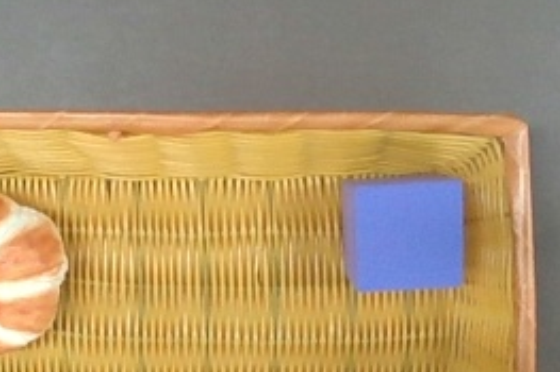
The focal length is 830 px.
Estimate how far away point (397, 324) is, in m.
0.528
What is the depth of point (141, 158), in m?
0.497
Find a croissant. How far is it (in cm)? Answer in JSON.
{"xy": [7, 245], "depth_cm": 48.0}
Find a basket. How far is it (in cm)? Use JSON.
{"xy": [213, 322], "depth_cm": 53.3}
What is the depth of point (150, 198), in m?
0.524
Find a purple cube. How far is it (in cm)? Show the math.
Location: (403, 224)
Endpoints: (346, 233), (465, 233)
Apparent span = 465 − 346 = 119 px
True span ≈ 6.6 cm
Distance = focal length × true span / apparent span = 830 × 6.6 / 119 = 46.0 cm
